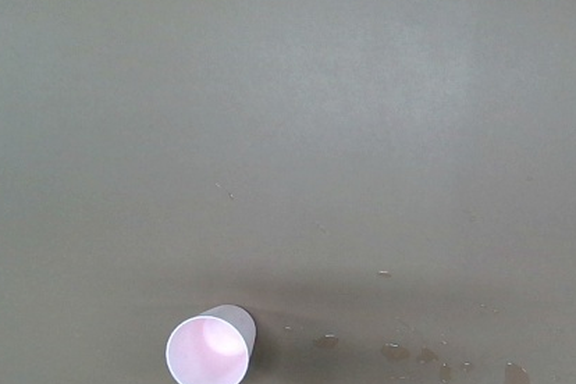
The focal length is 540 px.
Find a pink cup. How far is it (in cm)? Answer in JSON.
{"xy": [210, 345], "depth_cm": 57.0}
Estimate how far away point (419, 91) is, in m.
0.546
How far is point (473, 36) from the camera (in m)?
0.539
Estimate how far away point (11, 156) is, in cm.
55.7
